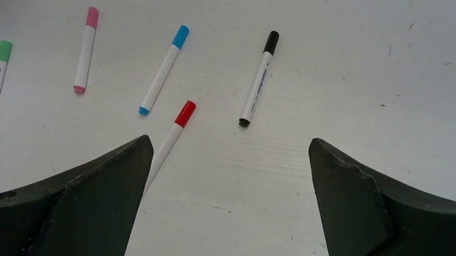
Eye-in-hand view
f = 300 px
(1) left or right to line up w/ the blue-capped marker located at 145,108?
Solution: Left.
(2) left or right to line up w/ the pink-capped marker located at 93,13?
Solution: Left.
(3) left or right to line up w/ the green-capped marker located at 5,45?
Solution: Left.
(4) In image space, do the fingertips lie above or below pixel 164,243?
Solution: Above.
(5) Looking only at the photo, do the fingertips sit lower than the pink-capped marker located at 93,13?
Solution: Yes.
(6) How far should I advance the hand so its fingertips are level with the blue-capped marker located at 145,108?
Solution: 13.7 centimetres.
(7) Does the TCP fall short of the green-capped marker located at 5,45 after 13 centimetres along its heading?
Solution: Yes.
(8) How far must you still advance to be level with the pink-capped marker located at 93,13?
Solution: 27.0 centimetres.
